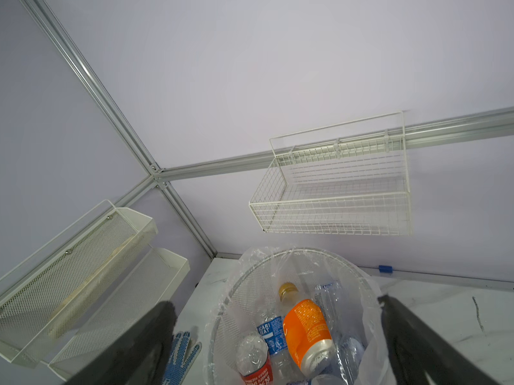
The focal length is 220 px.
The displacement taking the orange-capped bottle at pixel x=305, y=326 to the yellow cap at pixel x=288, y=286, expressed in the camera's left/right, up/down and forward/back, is 2 cm left, 3 cm up and 8 cm forward.
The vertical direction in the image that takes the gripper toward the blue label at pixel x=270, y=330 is down.
